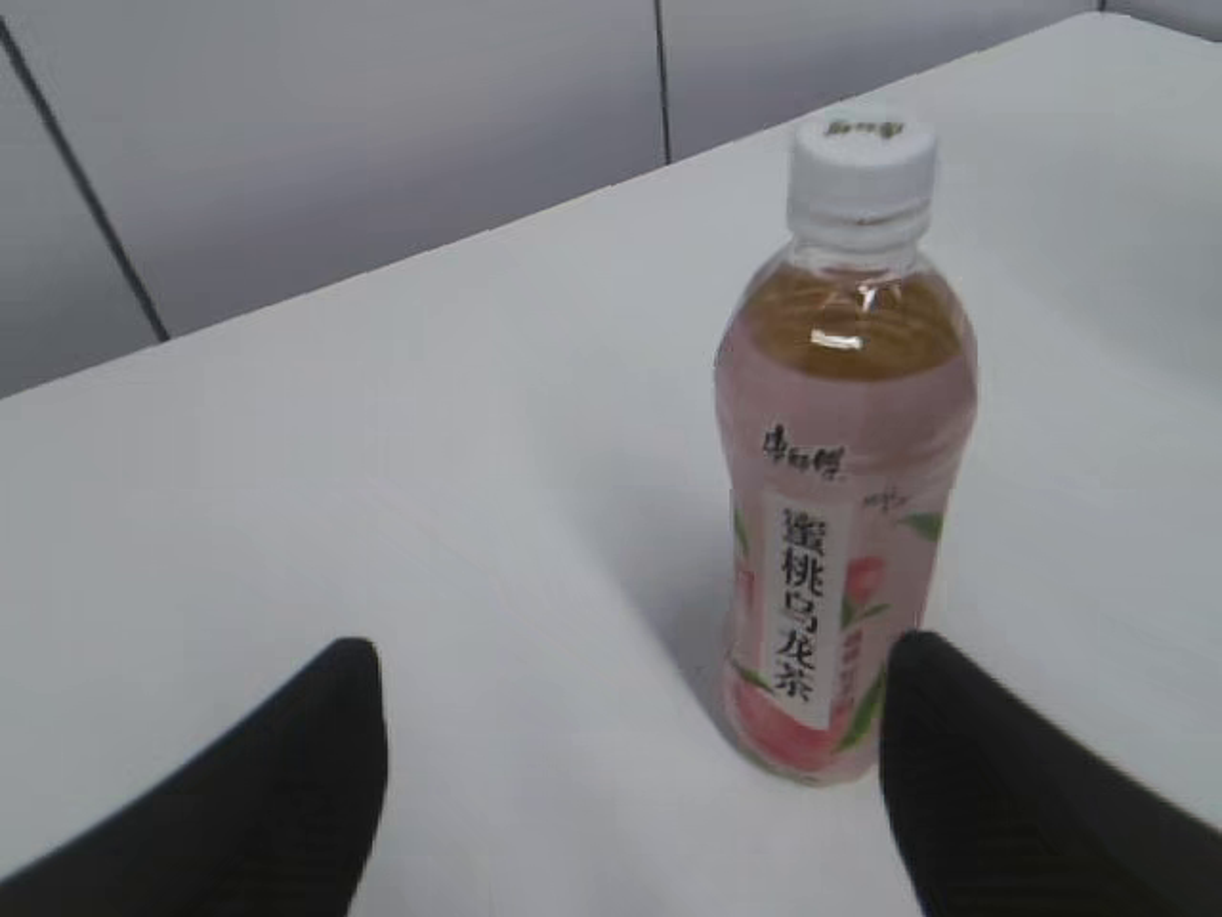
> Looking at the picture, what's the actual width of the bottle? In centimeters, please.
~5.7 cm
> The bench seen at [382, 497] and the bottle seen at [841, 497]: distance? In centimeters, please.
~26.4 cm
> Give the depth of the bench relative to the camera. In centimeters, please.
~43.1 cm
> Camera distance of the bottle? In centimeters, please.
~22.0 cm
